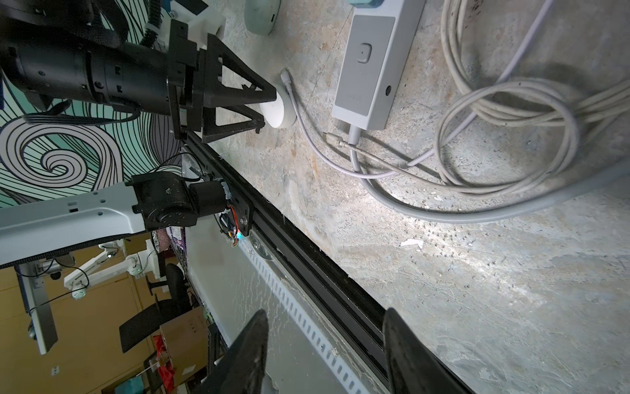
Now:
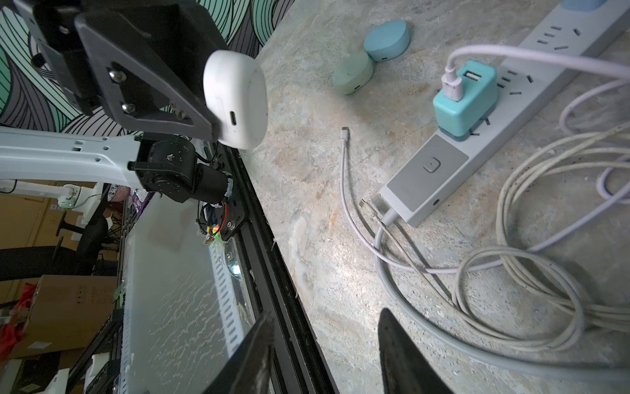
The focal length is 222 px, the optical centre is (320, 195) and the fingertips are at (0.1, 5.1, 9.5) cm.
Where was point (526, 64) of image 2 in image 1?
out of view
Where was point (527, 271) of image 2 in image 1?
[502, 106]
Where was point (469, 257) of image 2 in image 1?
[439, 127]
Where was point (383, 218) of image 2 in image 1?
[349, 139]
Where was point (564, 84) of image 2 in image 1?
out of view
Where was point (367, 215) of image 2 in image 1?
[336, 144]
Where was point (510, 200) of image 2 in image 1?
[455, 38]
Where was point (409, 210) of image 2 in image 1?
[363, 117]
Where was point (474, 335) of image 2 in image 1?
[476, 201]
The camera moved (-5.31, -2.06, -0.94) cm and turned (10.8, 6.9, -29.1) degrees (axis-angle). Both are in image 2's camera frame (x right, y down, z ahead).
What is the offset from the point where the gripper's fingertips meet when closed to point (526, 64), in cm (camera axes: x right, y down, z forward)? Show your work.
Same point in image 1: out of view, so can't triangulate
Estimated depth ~ 18.8 cm
Right of the camera ~ 17.5 cm
Down from the camera ~ -10.4 cm
Offset = (right, down, depth) - fingertips = (17.5, -10.4, 18.8) - (0.1, 5.1, 9.5) = (17.4, -15.5, 9.3) cm
Between the fingers? no
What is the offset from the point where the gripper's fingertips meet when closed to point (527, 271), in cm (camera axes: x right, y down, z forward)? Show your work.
Same point in image 1: (502, 106)
Lens distortion: small
With the camera's turn undone = (502, 106) rotated by (-10.8, -6.9, 29.1) degrees = (467, 237)
Shift in x = 467 - 527 = -60 px
Pixels from centre = 467 - 320 = 147 px
Depth = (focal length * move right - pixels from centre * move ahead) / shift = (222 * (-5.31) - 147 * (-0.94)) / (-60) = (-1178.82 - (-138.18)) / (-60) = -1040.64 / (-60) = 17.3 cm
Right of the camera ~ 16.2 cm
Down from the camera ~ 5.6 cm
Offset = (right, down, depth) - fingertips = (16.2, 5.6, 17.3) - (0.1, 5.1, 9.5) = (16.1, 0.5, 7.8) cm
Between the fingers? no
